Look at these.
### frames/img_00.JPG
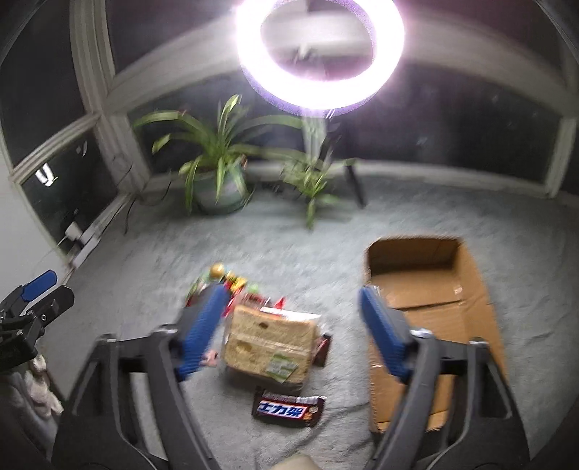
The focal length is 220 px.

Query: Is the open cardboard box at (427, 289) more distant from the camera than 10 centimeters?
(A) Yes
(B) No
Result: (A)
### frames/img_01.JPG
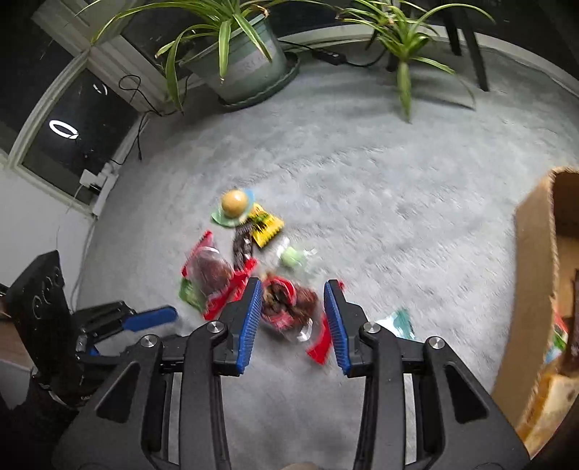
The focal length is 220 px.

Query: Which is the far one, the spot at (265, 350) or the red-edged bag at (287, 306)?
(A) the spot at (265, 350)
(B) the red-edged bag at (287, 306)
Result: (A)
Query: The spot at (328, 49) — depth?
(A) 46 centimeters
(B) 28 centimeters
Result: (B)
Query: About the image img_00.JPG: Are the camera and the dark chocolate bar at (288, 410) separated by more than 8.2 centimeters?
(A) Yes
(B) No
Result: (A)
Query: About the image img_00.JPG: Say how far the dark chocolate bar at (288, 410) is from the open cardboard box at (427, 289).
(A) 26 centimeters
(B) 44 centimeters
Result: (A)
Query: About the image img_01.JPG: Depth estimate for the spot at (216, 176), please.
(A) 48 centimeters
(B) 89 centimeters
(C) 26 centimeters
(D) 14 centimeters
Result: (C)
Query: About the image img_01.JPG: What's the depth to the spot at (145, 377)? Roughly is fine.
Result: 5 centimeters
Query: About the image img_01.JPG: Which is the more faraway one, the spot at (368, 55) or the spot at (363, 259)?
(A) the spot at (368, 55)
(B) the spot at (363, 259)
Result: (A)
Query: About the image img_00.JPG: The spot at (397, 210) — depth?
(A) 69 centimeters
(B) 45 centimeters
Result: (B)
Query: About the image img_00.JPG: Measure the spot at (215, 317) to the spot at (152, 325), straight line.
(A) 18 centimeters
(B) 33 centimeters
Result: (B)
